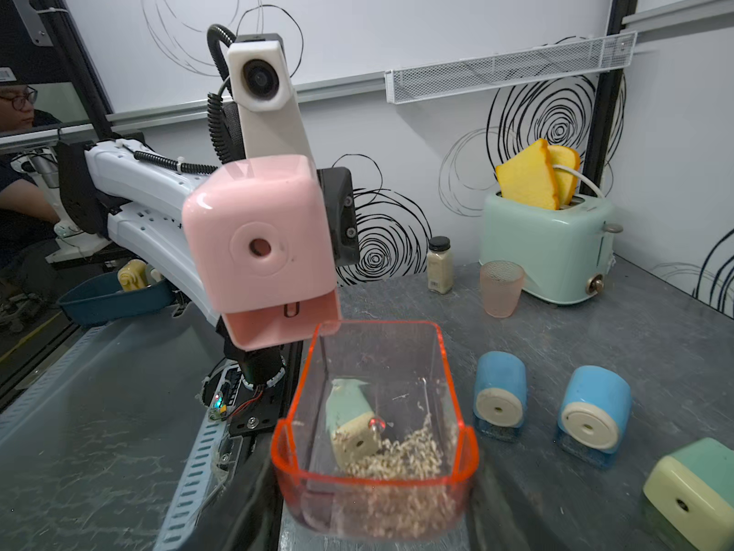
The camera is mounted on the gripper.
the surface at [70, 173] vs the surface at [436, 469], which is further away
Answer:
The surface at [70, 173], by depth.
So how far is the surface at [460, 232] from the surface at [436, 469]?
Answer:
roughly 75.4 centimeters
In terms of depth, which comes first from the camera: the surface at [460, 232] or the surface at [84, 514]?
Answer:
That would be the surface at [84, 514].
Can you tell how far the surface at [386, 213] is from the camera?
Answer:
I'd estimate 74.5 centimeters.
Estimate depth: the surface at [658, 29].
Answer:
54.9 centimeters.
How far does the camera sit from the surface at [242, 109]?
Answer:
19.7 centimeters.
